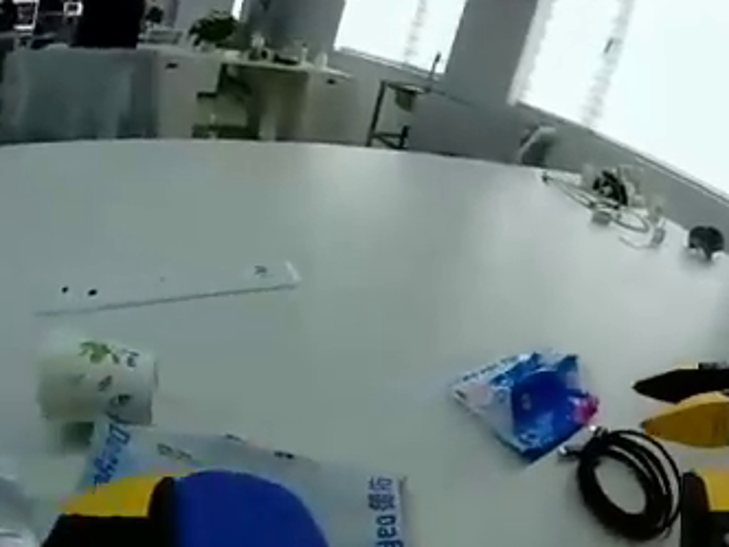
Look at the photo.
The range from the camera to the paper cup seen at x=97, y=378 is 26.2 centimetres.
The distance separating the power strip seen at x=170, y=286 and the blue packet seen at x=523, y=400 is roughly 37.2 centimetres.
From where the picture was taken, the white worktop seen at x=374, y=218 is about 75.4 centimetres away.
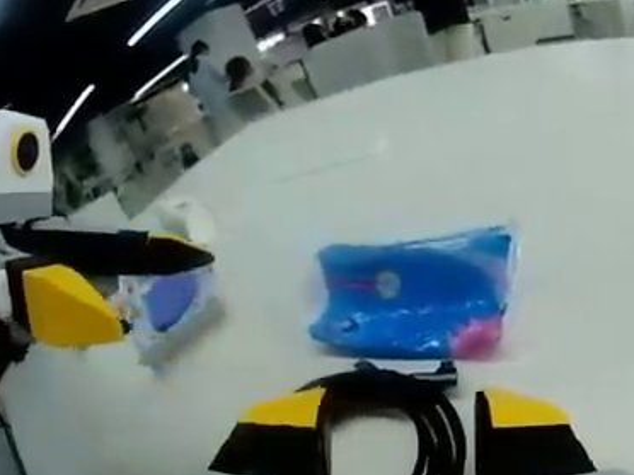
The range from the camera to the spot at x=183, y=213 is 46.9 centimetres.
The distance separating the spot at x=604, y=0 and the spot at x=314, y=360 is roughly 332.2 centimetres.
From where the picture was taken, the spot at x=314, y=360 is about 23.5 centimetres away.
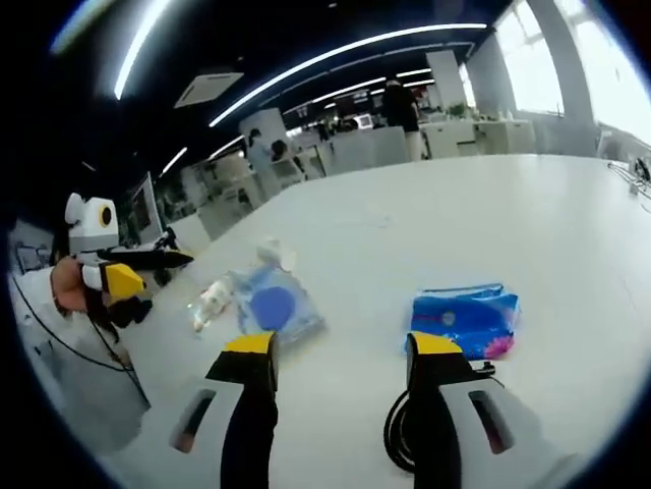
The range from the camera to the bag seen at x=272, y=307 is 33.7 centimetres.
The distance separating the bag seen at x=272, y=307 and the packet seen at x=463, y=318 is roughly 28.6 centimetres.
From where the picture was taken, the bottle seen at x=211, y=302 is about 35.5 centimetres away.
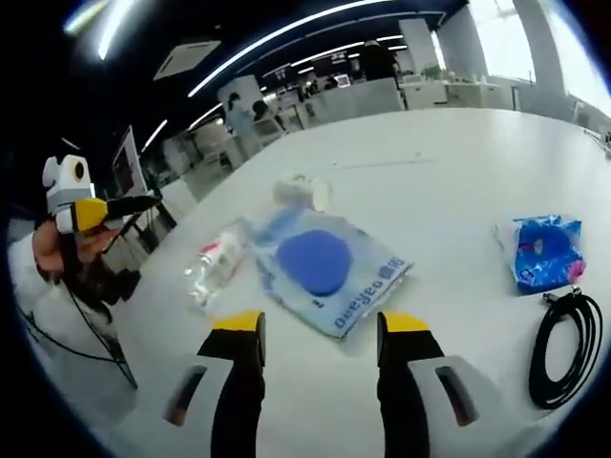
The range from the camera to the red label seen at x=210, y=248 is 25.4 centimetres.
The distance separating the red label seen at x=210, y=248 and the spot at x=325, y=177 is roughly 28.0 centimetres.
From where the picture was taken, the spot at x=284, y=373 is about 14.6 centimetres away.
